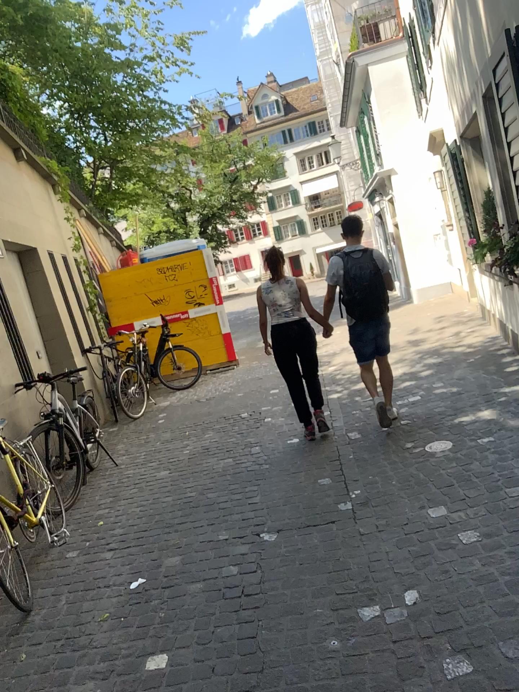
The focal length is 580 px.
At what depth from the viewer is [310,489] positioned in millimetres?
3922

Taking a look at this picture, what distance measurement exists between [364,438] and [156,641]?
101 inches

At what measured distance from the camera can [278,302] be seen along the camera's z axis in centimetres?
484

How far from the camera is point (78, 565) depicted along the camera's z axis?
348 centimetres

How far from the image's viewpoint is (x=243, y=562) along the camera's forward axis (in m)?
3.08

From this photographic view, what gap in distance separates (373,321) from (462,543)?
2236 mm

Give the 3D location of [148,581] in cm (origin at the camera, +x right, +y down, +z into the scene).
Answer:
(-59, 126, 308)

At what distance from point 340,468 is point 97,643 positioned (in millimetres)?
2118

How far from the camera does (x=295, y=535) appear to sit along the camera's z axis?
3291mm

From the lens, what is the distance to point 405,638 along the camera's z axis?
2227mm

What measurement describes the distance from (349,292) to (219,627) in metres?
2.75

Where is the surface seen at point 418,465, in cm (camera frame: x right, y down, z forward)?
(105, 80, 386)

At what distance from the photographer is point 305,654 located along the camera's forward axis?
225cm

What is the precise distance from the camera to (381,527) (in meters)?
3.15

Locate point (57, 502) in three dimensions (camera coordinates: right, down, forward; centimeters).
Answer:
(-159, 124, 452)

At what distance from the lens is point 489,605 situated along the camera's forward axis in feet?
7.44
